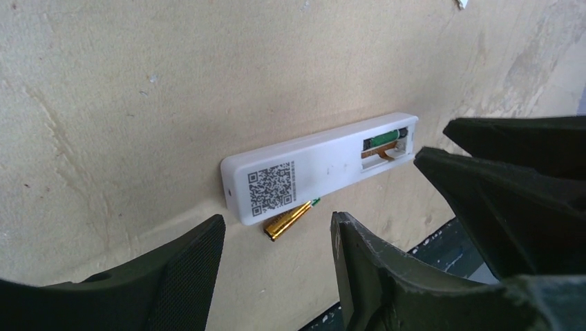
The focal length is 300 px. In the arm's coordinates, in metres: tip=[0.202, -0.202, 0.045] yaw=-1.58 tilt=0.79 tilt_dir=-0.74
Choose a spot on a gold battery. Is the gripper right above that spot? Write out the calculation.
Gold battery: at (281, 222)
Where the gripper would land: (266, 205)
Offset right in the image ≈ 0.019 m
Offset up in the image ≈ -0.022 m
Image right, in the arm's axes = (cos(yaw), sin(yaw)) = (cos(-1.58), sin(-1.58)) = (-0.009, -1.000)
Image up, in the arm's axes = (-sin(yaw), cos(yaw)) = (1.000, -0.009)
Move = offset right × image right + offset up × image up = 0.019 × (-0.009, -1.000) + (-0.022) × (1.000, -0.009) = (-0.022, -0.019) m
Goal = tip + move = (0.202, -0.202) + (-0.022, -0.019) = (0.180, -0.221) m
Length of the move = √((-0.022)² + (-0.019)²) = 0.029 m
Lined up (within 0.02 m)? 0.029 ≥ 0.02, so no
